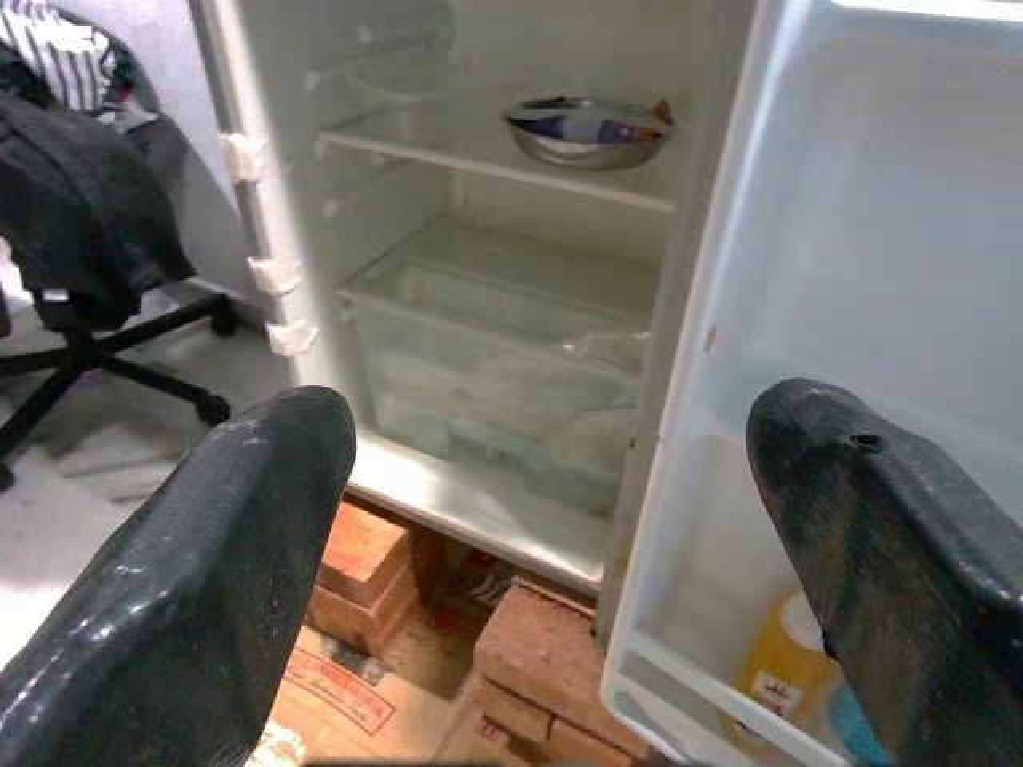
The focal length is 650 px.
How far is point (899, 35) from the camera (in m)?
0.22
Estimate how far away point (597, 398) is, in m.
0.67
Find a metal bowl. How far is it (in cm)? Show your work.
Position in the image: (584, 131)
Edges: (510, 133), (670, 133)
Size in pixels = 670 - 510 = 160 px
Actual size: about 14.4 cm
Distance = focal length * actual size / size in pixels = 650 * 14.4 / 160 = 58.5 cm
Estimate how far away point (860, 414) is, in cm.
8.3
